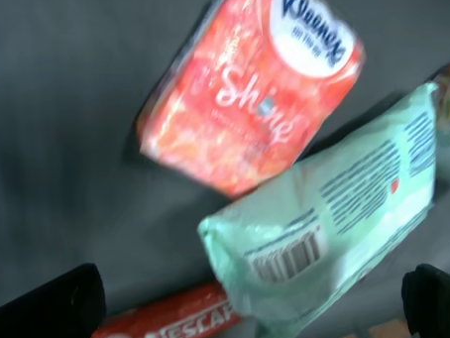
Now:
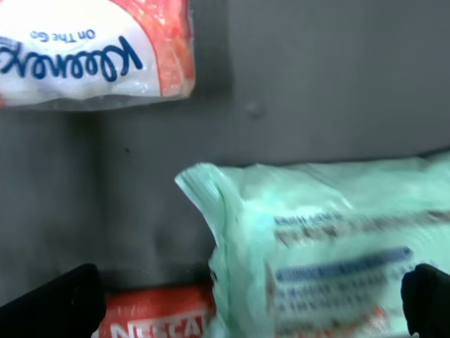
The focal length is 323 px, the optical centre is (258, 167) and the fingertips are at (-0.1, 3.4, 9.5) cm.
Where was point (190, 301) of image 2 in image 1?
[209, 298]
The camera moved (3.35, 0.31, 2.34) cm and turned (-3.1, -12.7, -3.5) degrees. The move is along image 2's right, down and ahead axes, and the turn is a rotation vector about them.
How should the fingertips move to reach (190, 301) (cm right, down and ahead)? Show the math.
Match in image 1: (209, 298)
Lens distortion: small
Corrected for the turn = (209, 298) rotated by (3.1, 12.7, 3.5) degrees = (274, 276)
Parallax in x = 274 − 190 = 84 px
Pixels from centre = 274 − 258 = 16 px
Depth = (focal length × move right − pixels from centre × move ahead) / parallax = (323 × 3.35 − 16 × 2.34) / 84 = (1082.05 − 37.44) / 84 = 1044.61 / 84 = 12.4 cm
Right of the camera = (x − centre x) × depth / focal length = (190 − 258) × 12.4 / 323 = -2.6 cm
Down from the camera = (y − centre y) × depth / focal length = (301 − 167) × 12.4 / 323 = 5.1 cm
Offset = (right, down, depth) − fingertips = (-2.6, 5.1, 12.4) − (-0.1, 3.4, 9.5) = (-2.5, 1.7, 2.9) cm
Between the fingers? no
